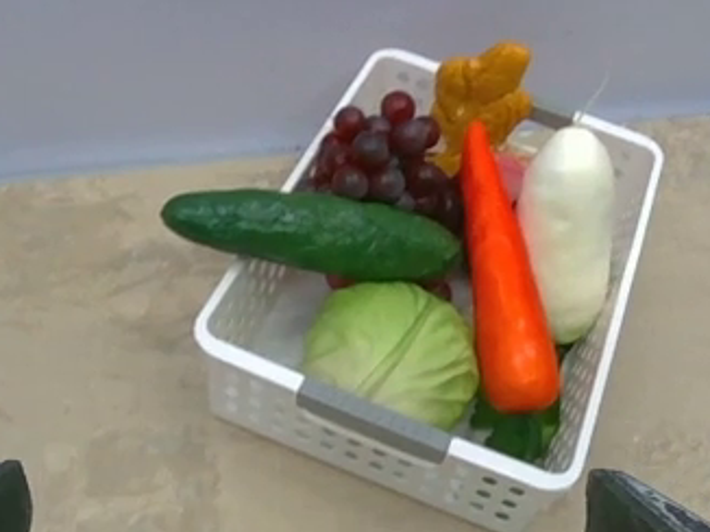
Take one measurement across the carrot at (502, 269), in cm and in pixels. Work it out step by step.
Actual span ≈ 17.7 cm
Edges: (477, 120), (526, 410)
Span in pixels = √((526 − 477)² + (410 − 120)²) = 294 px
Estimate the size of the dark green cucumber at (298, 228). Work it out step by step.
Actual span ≈ 16.4 cm
Edges: (168, 202), (458, 261)
Span in pixels = √((458 − 168)² + (261 − 202)²) = 296 px
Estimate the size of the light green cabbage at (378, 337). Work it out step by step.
Actual span ≈ 9.1 cm
Edges: (321, 314), (477, 377)
Span in pixels = √((477 − 321)² + (377 − 314)²) = 168 px
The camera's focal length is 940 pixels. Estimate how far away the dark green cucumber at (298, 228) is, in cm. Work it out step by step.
Depth = focal length × actual span / span in pixels = 940 × 16.4 / 296 = 52.1 cm
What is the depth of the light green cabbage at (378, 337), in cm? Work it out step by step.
Depth = focal length × actual span / span in pixels = 940 × 9.1 / 168 = 50.9 cm
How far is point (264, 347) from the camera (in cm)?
58.4
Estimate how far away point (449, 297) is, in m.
0.584
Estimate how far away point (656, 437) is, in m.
0.586
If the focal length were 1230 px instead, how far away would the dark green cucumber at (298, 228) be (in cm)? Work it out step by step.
Depth = focal length × actual span / span in pixels = 1230 × 16.4 / 296 = 68.1 cm
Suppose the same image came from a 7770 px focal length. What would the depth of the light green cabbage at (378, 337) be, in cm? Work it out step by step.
Depth = focal length × actual span / span in pixels = 7770 × 9.1 / 168 = 420.9 cm
